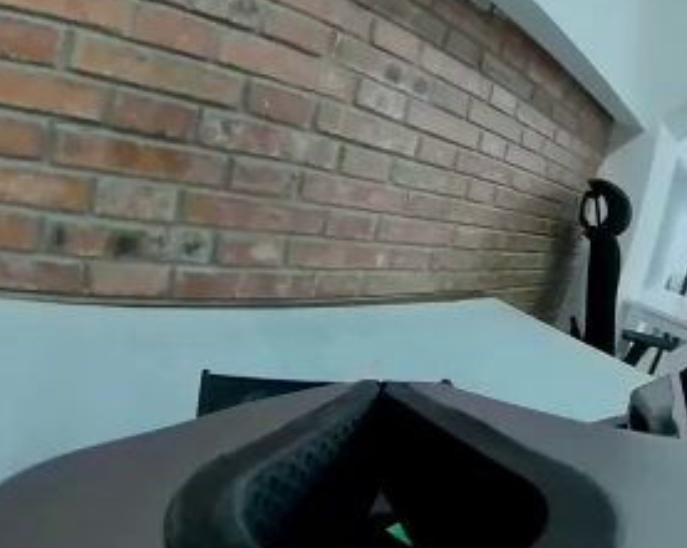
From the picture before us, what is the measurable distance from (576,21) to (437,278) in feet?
2.290

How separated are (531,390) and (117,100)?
72.5 centimetres

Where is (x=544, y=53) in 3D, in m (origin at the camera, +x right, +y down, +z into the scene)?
(0.544, -0.583, 0.809)

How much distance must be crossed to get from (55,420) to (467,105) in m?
0.847

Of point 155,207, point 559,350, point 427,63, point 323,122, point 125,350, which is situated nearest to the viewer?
point 125,350

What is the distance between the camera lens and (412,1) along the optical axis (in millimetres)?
559

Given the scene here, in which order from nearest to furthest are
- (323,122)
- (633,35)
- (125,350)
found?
(125,350), (323,122), (633,35)

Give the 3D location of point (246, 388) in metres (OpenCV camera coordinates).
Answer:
(-0.082, 0.098, 0.318)

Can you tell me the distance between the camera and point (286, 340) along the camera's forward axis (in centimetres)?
54.8

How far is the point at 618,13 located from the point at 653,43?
39.4cm

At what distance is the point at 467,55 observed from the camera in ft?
2.211

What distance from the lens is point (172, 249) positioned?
52.9 centimetres

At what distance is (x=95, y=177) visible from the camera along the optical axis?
43.5 centimetres

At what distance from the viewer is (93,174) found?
0.431 m

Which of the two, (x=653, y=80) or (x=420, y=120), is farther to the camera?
(x=653, y=80)

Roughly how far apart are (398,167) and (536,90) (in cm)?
52.3

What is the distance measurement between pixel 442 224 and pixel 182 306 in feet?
1.837

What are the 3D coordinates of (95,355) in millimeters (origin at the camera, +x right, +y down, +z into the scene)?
(-280, 101, 395)

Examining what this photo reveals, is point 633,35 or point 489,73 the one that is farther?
point 633,35

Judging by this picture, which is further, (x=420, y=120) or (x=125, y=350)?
(x=420, y=120)

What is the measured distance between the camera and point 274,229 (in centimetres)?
60.5

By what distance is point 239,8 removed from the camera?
1.417 ft

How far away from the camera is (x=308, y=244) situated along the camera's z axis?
65.1 centimetres
